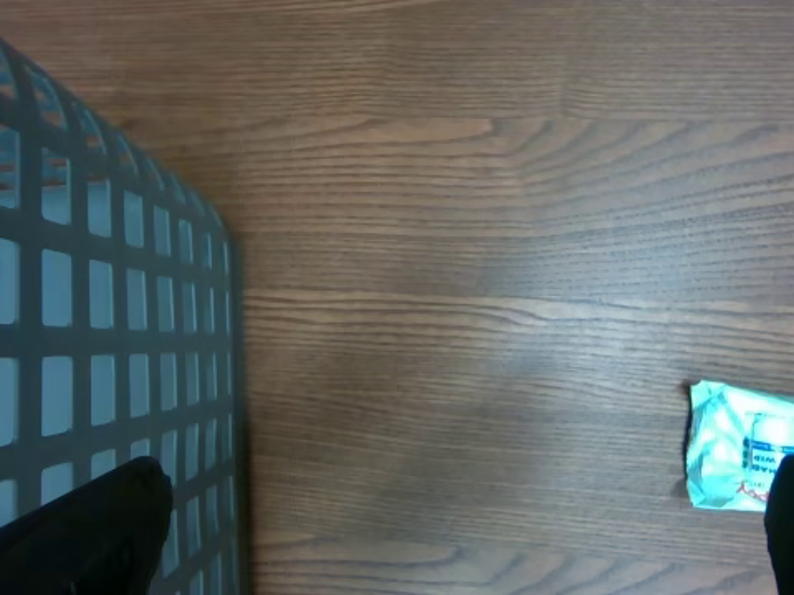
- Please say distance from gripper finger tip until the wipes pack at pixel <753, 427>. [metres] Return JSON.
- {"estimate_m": 0.282}
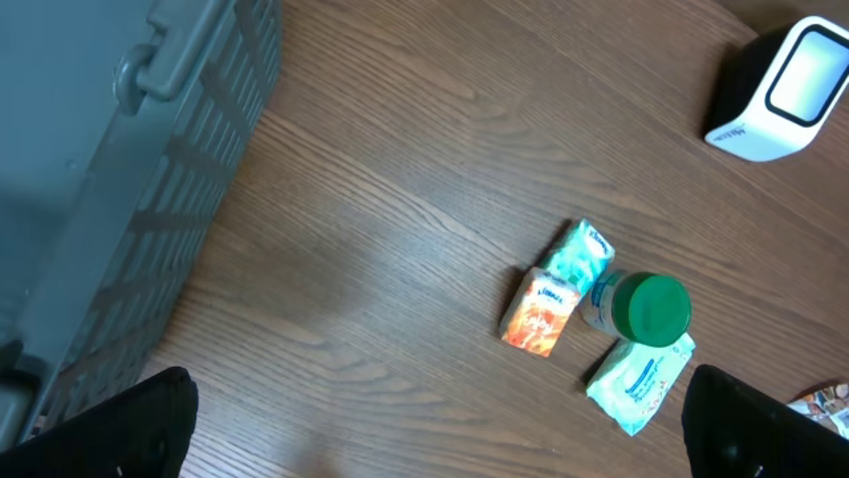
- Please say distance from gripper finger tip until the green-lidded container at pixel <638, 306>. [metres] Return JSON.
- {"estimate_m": 0.341}
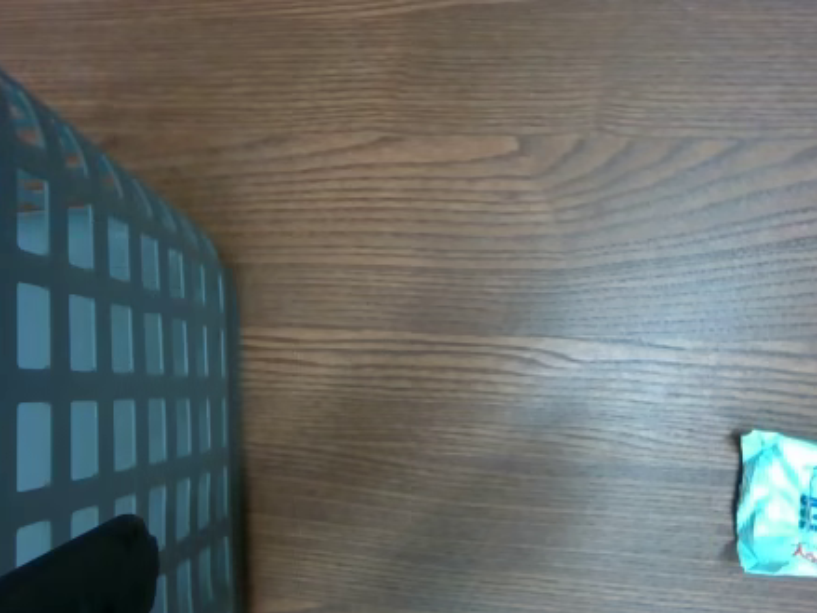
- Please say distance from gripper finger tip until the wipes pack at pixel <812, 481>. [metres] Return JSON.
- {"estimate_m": 0.285}
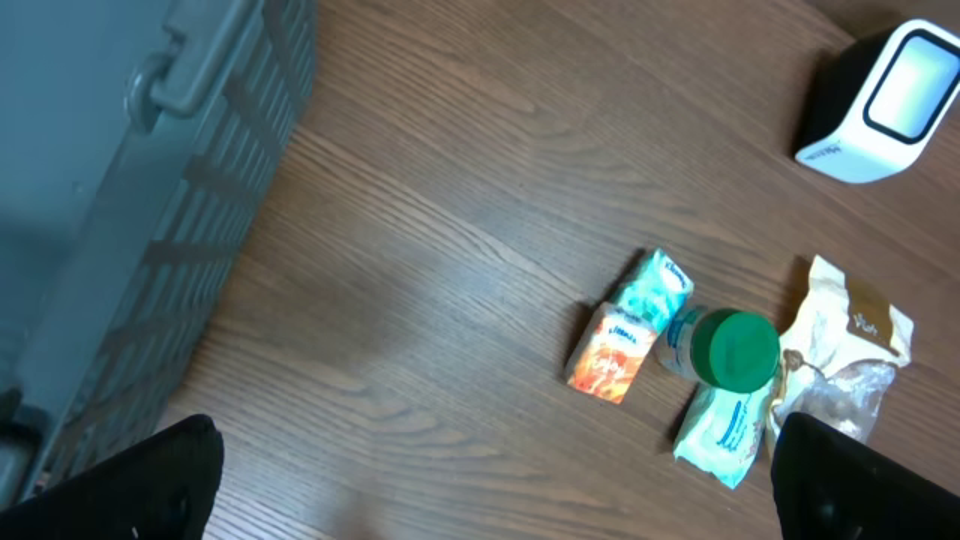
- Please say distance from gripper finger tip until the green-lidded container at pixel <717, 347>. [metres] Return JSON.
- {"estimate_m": 0.337}
